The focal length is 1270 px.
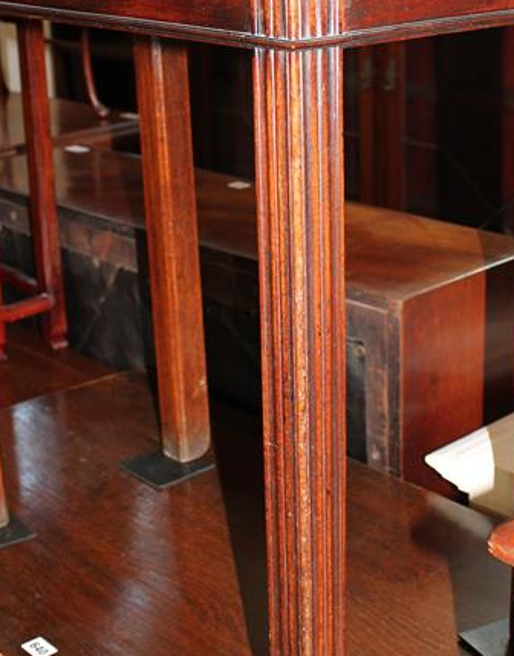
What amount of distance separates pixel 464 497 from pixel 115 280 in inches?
29.6

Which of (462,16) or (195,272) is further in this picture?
(195,272)

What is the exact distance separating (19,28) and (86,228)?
390mm

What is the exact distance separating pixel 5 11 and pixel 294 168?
1.64ft

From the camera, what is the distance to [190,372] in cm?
186

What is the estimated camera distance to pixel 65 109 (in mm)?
3327

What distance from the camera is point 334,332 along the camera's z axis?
108 cm

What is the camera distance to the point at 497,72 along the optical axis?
303 centimetres

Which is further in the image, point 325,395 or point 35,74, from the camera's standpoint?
point 35,74

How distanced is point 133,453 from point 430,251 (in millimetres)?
560

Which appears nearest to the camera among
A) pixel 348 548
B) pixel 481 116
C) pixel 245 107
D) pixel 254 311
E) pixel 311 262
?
pixel 311 262

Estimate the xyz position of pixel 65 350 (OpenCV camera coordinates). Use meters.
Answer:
(-0.36, 0.04, 2.41)

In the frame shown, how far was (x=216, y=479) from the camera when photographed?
1.86 m

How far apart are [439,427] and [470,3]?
93 cm

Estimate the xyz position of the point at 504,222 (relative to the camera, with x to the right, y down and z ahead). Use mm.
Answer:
(613, -262, 3139)

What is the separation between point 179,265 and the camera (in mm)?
1801

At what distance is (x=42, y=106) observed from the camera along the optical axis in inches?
86.6

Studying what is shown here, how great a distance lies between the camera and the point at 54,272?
92.6 inches

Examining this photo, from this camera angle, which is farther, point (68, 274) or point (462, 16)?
point (68, 274)

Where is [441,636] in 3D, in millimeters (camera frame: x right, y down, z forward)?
(210, 352, 1463)

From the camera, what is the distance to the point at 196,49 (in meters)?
3.76

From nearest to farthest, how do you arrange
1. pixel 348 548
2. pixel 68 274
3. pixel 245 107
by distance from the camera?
pixel 348 548, pixel 68 274, pixel 245 107

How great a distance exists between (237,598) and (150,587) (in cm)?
11
